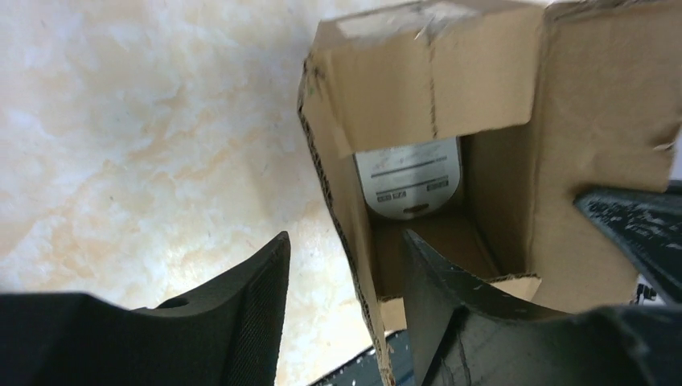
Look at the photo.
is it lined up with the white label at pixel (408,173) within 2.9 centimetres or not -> No
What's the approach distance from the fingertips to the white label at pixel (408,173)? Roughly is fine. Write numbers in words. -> Seven centimetres
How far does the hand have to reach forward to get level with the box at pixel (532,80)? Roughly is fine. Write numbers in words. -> Five centimetres
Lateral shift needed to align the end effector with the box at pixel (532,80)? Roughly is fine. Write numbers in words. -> Right: eight centimetres
